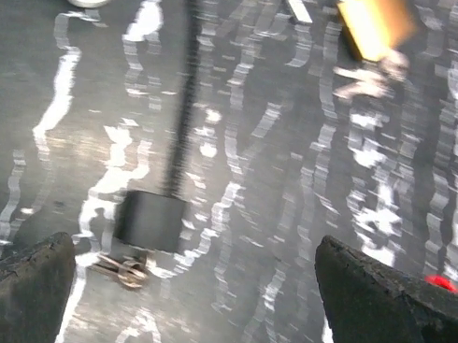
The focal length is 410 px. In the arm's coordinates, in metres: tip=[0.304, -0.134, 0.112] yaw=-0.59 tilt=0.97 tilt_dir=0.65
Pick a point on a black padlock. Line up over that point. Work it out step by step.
Black padlock: at (150, 212)
Going straight down, the gripper lands at: (133, 229)
Offset right in the picture: about 0.010 m
Offset up in the picture: about 0.009 m
Picture right, in the arm's axes = (cos(yaw), sin(yaw)) = (cos(-0.59), sin(-0.59)) = (0.831, -0.556)
Picture up, in the arm's axes = (-sin(yaw), cos(yaw)) = (0.556, 0.831)
Move = offset right * picture right + offset up * picture up = 0.010 * (0.831, -0.556) + 0.009 * (0.556, 0.831) = (0.013, 0.002) m
New position = tip + move = (0.304, -0.134) + (0.013, 0.002) = (0.317, -0.132) m
Length of the move = sqrt(0.013^2 + 0.002^2) = 0.013 m
Lined up before the move (within 0.02 m)? 0.013 < 0.02, so yes
